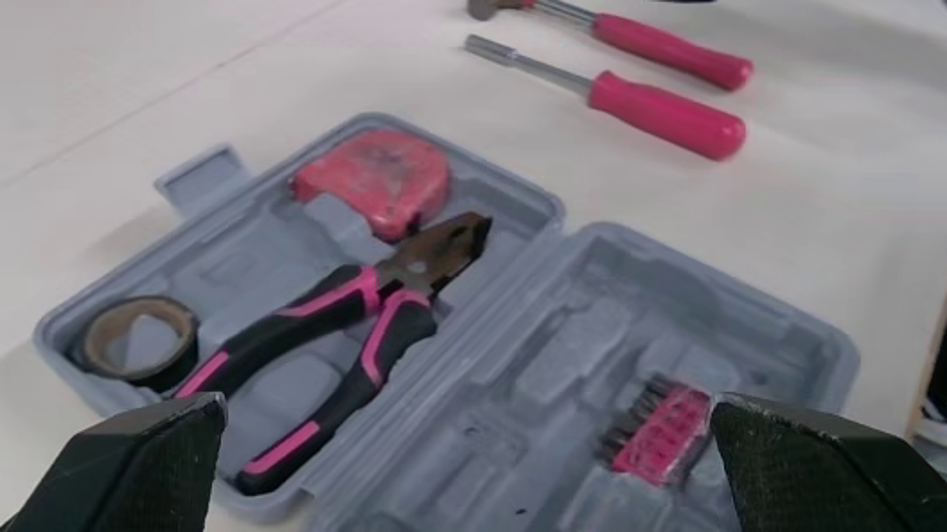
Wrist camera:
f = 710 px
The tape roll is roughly 1.7 in across.
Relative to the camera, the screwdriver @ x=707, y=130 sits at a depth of 14.5 in.
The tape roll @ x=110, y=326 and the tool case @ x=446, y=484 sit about 5.5 in from each other.
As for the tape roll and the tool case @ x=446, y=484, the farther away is the tape roll.
